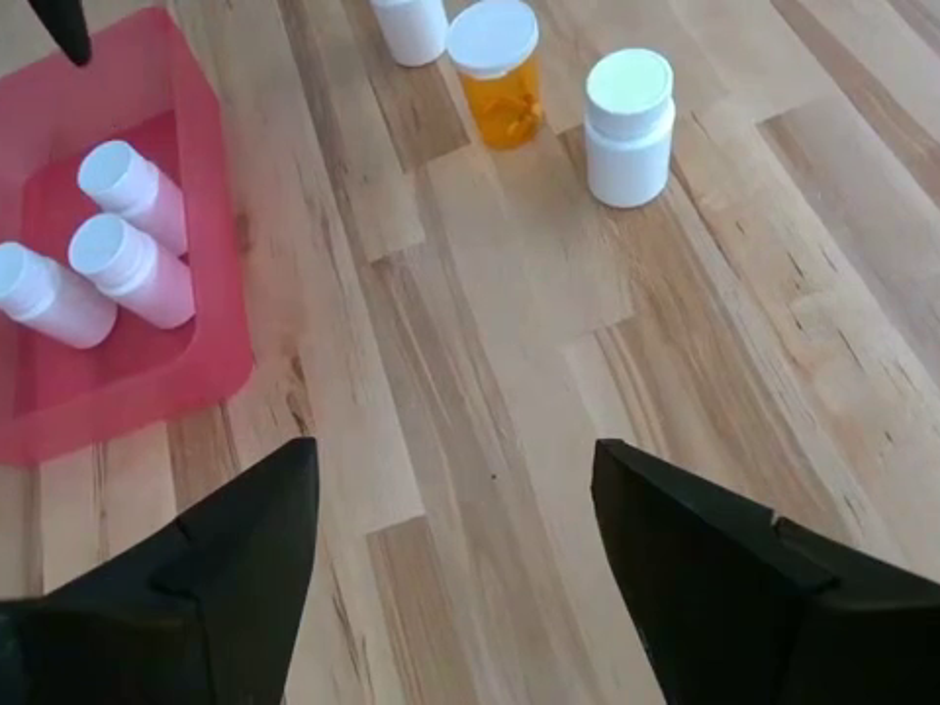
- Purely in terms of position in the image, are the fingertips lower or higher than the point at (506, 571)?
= higher
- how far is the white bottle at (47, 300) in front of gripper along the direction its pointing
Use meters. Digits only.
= 0.24
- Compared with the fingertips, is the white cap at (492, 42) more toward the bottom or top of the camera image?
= top
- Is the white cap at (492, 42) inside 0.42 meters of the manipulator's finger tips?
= yes
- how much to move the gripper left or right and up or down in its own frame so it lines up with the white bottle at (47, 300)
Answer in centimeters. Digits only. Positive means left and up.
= (21, -4)
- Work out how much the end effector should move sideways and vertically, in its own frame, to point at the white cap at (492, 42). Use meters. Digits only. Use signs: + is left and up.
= (-0.03, 0.09)
